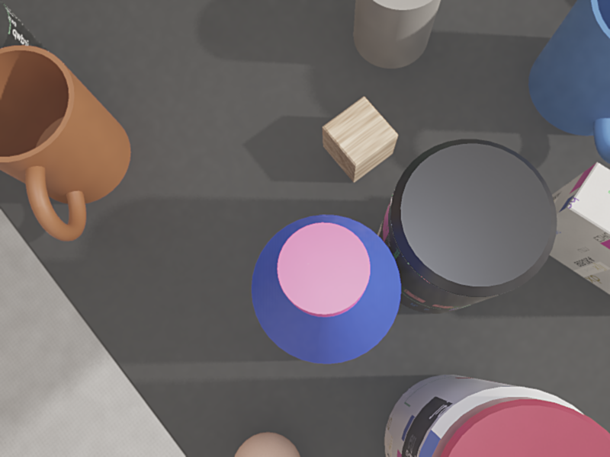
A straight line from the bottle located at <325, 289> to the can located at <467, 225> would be 3.7 inches long.
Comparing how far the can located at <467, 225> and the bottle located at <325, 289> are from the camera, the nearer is the bottle.
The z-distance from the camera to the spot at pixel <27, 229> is 14.2 inches.
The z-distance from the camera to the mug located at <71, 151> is 11.9 inches.
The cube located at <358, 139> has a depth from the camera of 12.9 inches.
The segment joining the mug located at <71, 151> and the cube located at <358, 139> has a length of 6.7 inches.
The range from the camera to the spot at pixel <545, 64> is 13.3 inches.
